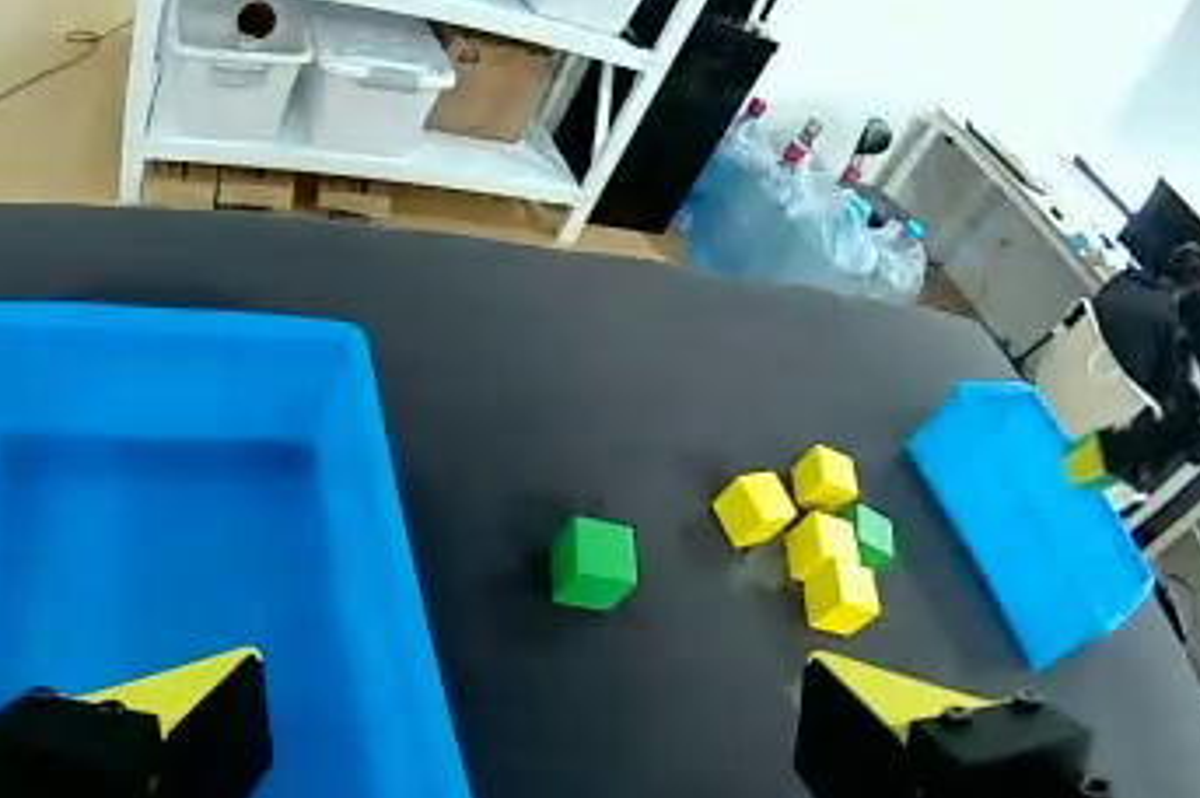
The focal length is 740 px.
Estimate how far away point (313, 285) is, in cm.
39.5
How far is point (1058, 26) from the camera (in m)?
2.091
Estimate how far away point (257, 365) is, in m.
0.281
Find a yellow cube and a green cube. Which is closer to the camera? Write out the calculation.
Yellow cube: at (750, 509), depth ≈ 38.7 cm
Green cube: at (593, 554), depth ≈ 31.8 cm
Compare the depths: 31.8 < 38.7
Closer: green cube
